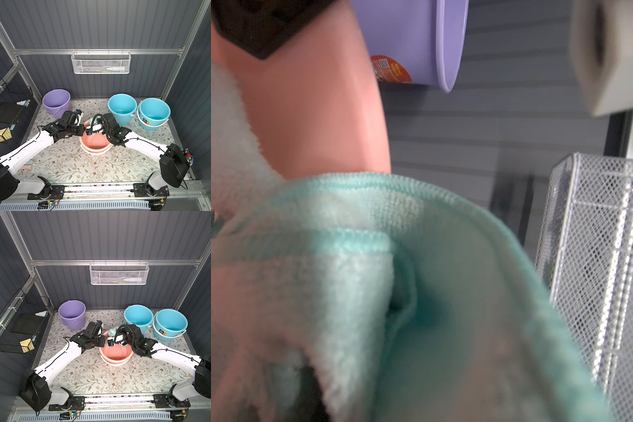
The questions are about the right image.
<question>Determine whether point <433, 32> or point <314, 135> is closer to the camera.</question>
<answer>point <314, 135></answer>
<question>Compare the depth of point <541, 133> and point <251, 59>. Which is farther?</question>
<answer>point <541, 133></answer>
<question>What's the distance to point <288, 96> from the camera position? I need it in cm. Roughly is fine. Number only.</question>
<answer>7</answer>
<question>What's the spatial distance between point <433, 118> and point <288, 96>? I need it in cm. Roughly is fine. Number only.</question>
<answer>53</answer>
